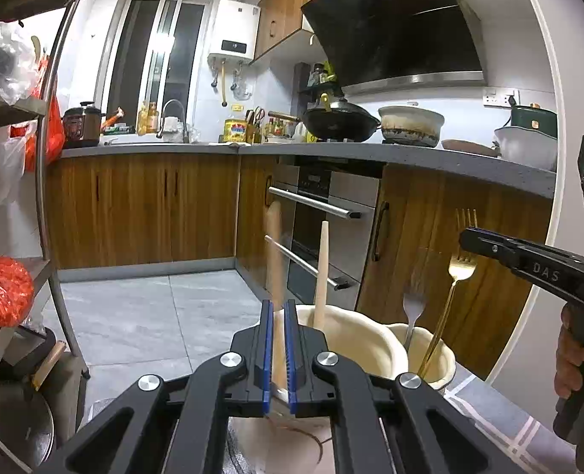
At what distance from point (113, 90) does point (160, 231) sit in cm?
128.3

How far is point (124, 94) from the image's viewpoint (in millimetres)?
1510

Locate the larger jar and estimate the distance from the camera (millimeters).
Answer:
(348, 337), 150 millimeters

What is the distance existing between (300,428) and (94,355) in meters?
1.07

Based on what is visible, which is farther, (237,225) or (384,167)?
(237,225)

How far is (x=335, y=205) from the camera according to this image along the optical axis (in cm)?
77.9

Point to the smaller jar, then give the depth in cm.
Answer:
(442,364), 16.5 cm

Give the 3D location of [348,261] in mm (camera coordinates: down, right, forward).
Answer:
(69, 163, 741)

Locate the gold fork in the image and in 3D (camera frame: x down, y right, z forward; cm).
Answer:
(456, 273), at (2.9, 14.0, 19.0)

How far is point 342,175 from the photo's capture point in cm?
74.2

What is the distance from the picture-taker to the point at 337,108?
1.00 meters

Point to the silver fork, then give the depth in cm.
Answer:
(412, 311), 20.7 cm

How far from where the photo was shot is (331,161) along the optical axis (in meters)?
0.81

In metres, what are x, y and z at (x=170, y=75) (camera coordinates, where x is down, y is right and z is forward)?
(-1.312, -0.949, 1.655)

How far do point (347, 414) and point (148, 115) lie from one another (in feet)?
6.90

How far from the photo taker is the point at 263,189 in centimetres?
123.1

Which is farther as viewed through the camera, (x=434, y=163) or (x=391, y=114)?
(x=391, y=114)

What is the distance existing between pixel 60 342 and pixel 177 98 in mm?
1916

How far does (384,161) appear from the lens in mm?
605

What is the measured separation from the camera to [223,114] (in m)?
1.84

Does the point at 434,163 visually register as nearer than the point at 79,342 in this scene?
Yes

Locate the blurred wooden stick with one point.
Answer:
(275, 256)
